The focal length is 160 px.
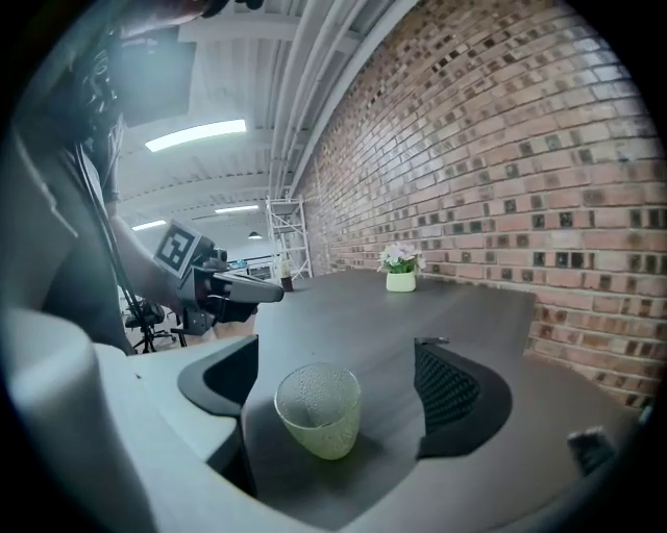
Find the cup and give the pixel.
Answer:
[318,408]

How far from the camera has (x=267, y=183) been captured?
347.5 centimetres

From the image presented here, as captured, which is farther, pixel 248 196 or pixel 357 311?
pixel 248 196

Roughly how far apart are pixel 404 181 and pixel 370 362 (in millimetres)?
872

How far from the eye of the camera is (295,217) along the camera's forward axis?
3336 millimetres

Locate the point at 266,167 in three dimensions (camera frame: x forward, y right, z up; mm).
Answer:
(3131, -1530, 2187)

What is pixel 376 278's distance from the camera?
2.996ft

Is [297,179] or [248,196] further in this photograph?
[248,196]

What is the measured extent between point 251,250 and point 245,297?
16.656ft

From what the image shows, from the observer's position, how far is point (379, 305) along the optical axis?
0.53m

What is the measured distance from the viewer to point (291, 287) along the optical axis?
2.940 feet

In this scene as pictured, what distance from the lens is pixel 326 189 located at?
1727 millimetres

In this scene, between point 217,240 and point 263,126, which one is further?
point 217,240

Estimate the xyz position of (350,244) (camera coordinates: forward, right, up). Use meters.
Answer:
(1.439, 0.164, 0.167)

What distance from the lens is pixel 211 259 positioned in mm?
207

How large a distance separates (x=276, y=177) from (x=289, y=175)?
1.876ft

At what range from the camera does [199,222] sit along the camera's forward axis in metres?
3.93

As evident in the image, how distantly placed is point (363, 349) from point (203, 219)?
567.2 cm
